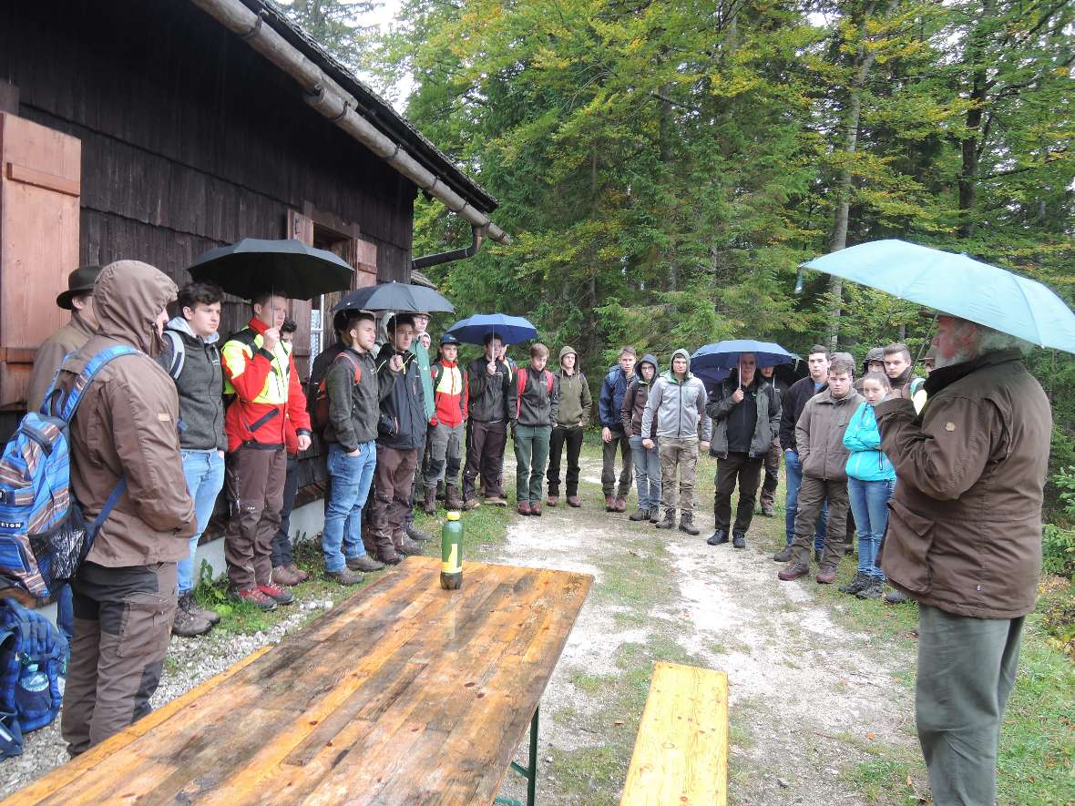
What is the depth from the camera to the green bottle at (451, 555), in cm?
295.9
